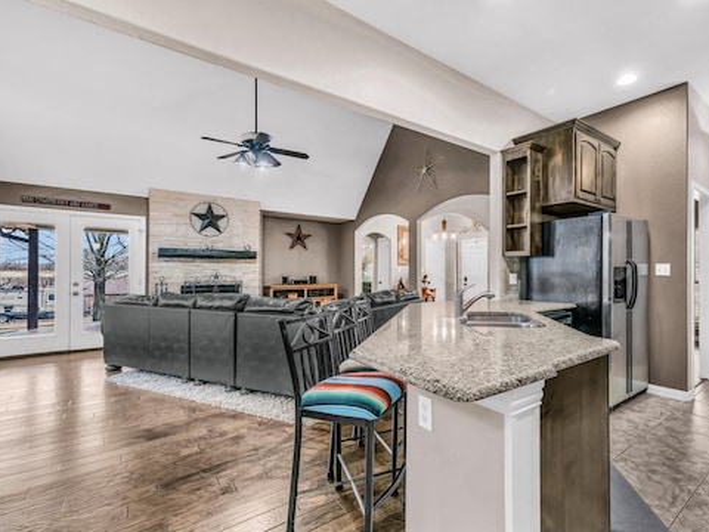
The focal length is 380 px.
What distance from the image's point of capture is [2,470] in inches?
103

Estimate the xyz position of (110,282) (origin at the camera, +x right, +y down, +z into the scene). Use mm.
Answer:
(-3967, 281, 6797)

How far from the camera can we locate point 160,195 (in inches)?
270

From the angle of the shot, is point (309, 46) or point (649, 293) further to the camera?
point (649, 293)

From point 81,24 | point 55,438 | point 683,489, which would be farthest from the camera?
point 81,24

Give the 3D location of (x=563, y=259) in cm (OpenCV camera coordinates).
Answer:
(197, -6, 329)

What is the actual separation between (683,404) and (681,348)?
497mm

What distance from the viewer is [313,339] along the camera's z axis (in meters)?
2.11

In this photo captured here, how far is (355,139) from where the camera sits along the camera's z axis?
712 cm

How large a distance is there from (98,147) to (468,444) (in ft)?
21.8

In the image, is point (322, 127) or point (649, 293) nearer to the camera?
point (649, 293)

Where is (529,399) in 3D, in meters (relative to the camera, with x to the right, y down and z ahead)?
(0.50, 0.38, 1.01)

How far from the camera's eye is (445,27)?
2.59 meters

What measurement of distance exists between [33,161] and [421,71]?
5.79 meters

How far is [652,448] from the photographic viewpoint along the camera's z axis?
2328 mm

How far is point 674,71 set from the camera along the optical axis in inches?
116

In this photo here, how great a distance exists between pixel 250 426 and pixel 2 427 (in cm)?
192

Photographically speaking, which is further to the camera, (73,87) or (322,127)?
(322,127)

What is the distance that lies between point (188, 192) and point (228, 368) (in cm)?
420

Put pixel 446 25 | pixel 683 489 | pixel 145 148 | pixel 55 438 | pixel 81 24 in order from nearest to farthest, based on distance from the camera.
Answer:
pixel 683 489
pixel 446 25
pixel 55 438
pixel 81 24
pixel 145 148

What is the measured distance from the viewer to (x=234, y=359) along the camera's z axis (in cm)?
399

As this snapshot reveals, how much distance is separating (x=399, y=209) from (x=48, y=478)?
5992 millimetres

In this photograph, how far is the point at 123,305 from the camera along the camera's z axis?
16.0 ft
